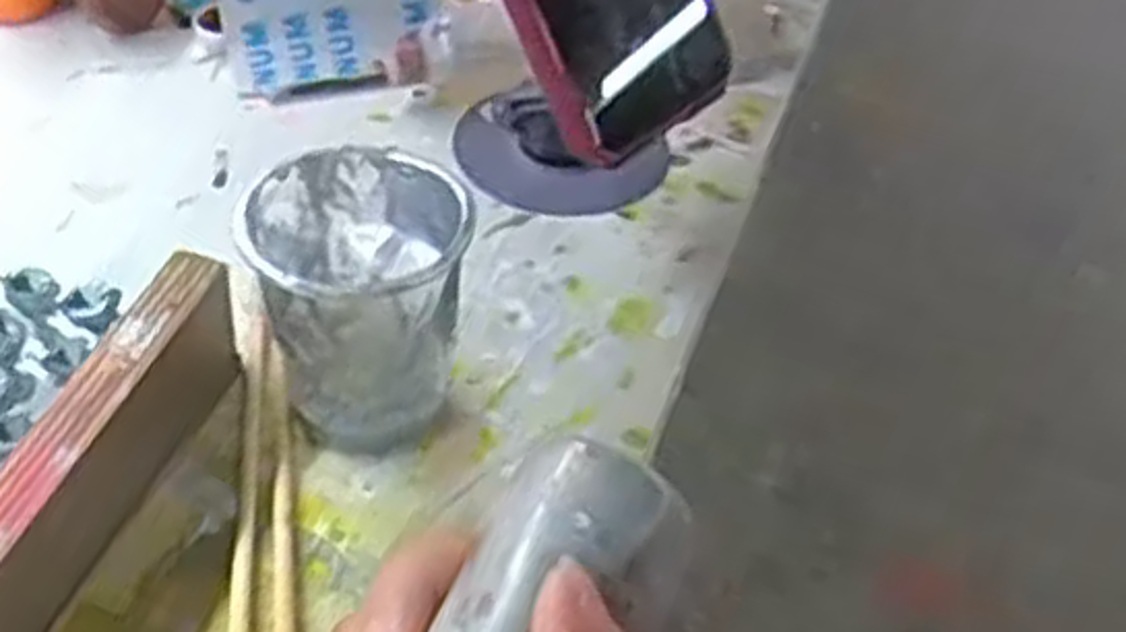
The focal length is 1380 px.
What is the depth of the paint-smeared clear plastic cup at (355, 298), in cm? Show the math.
Edges: (354, 143), (354, 453)
True span ≈ 9.3 cm
Span in pixels = 453 − 143 = 310 px
Depth = focal length × true span ÷ span in pixels = 1380 × 9.3 ÷ 310 = 41.4 cm
